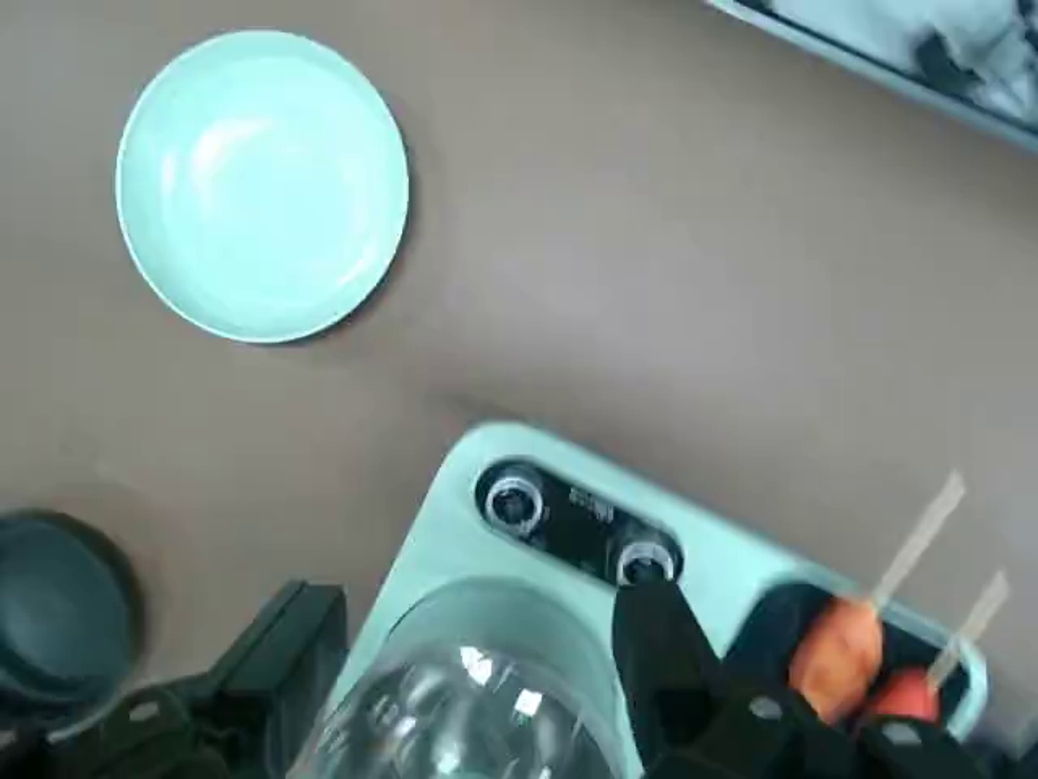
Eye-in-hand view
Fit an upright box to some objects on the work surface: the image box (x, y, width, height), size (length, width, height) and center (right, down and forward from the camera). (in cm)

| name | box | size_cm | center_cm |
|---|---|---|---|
| mint green plate | [115, 31, 294, 311] | [19.4, 19.4, 1.9] | [-17.1, -13.3, 42.2] |

